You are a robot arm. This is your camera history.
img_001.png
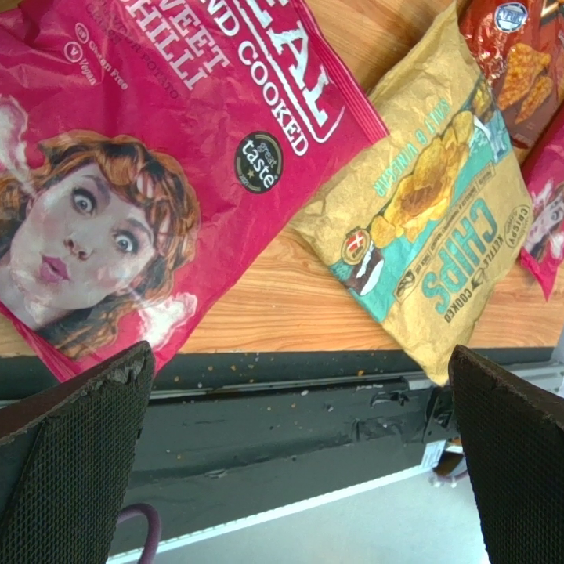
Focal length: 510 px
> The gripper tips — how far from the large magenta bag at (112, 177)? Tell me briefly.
The gap is 145 mm.
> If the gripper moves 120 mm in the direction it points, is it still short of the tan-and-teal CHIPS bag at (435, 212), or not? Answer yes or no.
Yes
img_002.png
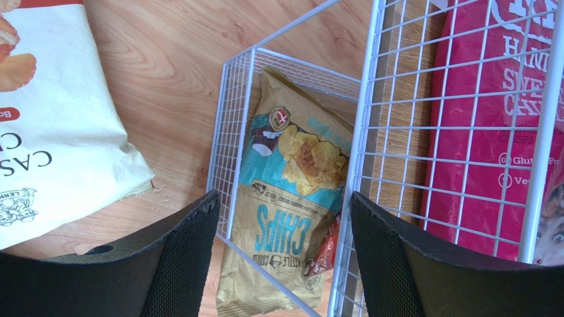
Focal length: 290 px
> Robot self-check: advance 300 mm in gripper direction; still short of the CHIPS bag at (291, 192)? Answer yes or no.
No
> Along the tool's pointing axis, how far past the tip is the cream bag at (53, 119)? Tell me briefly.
76 mm in the pointing direction.
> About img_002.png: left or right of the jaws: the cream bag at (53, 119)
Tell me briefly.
Confirmed: left.
